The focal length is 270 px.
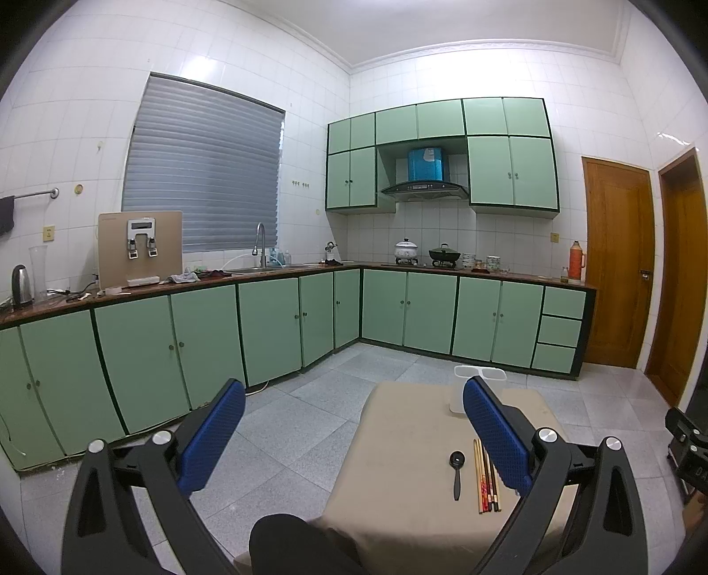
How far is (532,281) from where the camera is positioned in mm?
1760

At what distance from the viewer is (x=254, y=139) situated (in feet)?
6.447

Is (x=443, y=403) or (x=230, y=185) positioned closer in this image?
(x=443, y=403)

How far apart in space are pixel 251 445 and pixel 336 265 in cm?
162.0

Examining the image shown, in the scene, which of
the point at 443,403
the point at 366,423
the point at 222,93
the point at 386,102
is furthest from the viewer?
the point at 386,102

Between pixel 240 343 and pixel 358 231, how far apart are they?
2.092 m

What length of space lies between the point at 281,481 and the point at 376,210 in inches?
102.33

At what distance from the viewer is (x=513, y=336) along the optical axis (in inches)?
74.88

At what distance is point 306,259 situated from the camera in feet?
8.882

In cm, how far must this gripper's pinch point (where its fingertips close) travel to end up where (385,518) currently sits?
42.2

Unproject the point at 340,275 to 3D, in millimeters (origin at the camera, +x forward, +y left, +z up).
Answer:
(2337, 117, 219)

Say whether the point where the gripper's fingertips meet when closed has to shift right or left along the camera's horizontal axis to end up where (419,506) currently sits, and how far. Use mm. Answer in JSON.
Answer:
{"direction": "right", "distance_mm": 121}

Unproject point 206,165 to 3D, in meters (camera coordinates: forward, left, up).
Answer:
(1.663, 1.121, 1.038)

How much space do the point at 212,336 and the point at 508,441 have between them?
1564mm

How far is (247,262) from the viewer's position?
83.22 inches

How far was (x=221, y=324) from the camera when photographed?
143.1cm

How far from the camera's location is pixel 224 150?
1.750 metres

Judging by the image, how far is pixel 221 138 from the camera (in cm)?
170.5

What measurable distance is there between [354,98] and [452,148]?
63.99 inches

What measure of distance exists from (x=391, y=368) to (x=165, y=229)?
1.902 m

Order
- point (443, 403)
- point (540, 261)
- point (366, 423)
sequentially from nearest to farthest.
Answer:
point (366, 423), point (443, 403), point (540, 261)

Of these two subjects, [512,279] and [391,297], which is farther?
[391,297]

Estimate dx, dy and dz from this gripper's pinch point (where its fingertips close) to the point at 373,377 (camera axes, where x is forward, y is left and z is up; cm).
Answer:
(186.4, -15.2, -54.2)

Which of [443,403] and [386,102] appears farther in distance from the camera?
[386,102]

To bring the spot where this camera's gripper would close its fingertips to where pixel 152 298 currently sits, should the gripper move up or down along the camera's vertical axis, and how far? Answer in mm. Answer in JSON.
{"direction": "up", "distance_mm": 46}

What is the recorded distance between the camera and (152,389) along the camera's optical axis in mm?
1072

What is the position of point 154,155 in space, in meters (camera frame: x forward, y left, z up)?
(1.286, 1.375, 1.008)
